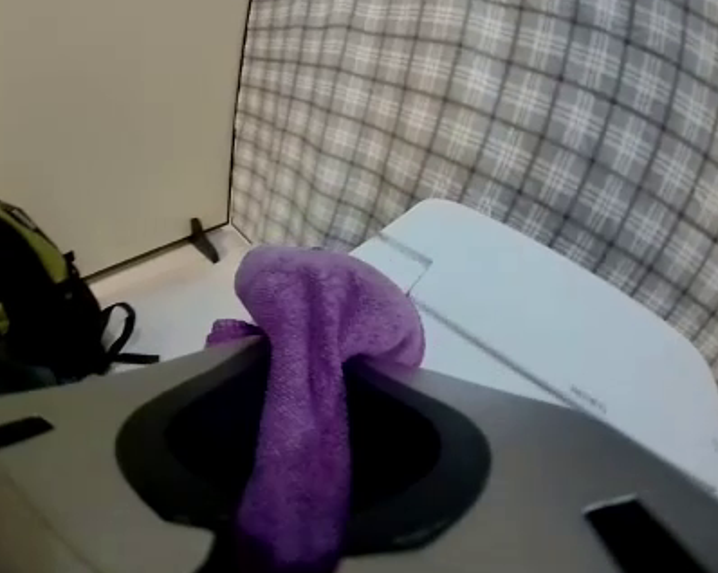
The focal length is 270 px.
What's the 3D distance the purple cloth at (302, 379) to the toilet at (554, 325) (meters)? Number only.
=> 0.196
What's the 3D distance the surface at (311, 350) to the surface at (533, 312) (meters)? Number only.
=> 0.180
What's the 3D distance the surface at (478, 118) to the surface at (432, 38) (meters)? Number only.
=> 0.145
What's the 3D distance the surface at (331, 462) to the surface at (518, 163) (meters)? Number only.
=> 0.411
